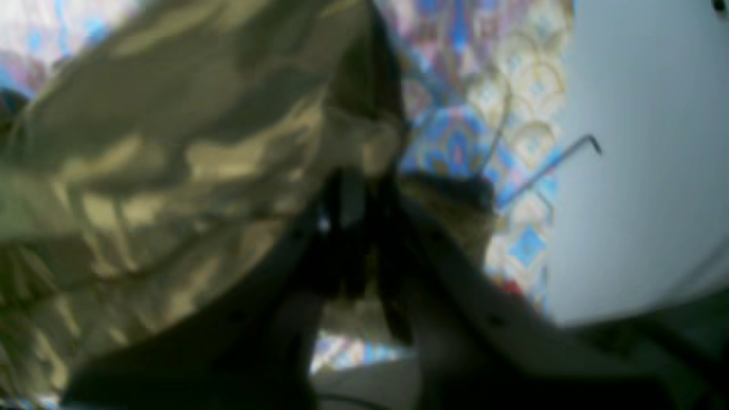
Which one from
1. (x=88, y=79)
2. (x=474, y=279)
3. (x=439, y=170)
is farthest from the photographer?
(x=439, y=170)

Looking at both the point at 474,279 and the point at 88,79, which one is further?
the point at 88,79

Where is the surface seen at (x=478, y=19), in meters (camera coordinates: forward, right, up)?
(0.213, 0.077, 0.128)

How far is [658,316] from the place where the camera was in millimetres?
315

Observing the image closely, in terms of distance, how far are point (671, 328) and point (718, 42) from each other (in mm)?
270

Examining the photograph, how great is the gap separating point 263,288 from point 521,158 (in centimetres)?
23.4

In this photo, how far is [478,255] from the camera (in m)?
0.256

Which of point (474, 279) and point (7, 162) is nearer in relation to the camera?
point (474, 279)

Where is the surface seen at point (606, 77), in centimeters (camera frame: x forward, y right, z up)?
(23.8, 18.5, 9.8)

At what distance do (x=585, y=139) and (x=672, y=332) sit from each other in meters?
0.236

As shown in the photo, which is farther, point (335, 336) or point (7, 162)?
point (335, 336)

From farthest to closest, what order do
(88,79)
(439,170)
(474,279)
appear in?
1. (439,170)
2. (88,79)
3. (474,279)

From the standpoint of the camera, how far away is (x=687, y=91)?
0.252m

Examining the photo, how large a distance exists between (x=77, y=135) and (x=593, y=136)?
35.4cm

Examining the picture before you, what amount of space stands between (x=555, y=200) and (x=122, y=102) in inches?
12.27

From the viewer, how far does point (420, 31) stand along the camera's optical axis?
0.209 meters

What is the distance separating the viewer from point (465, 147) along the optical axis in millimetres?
234

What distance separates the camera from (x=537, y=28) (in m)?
0.220

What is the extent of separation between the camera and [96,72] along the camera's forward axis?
169 mm

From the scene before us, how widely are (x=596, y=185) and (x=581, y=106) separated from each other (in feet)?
0.228

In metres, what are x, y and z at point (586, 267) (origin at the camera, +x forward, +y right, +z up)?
(0.284, 0.202, -0.057)

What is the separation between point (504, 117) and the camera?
23.3cm

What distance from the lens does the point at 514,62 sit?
22.4 cm
